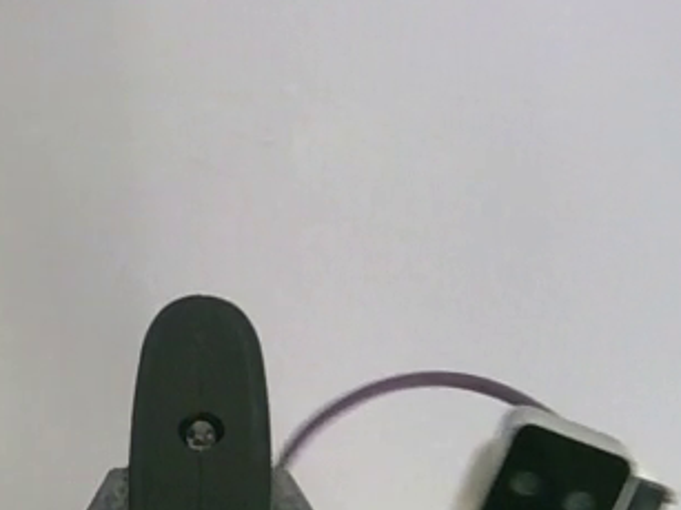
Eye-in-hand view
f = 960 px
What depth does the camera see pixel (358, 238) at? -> 34.2 in
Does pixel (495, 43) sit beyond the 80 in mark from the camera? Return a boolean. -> false
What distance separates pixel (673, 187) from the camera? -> 34.7 in
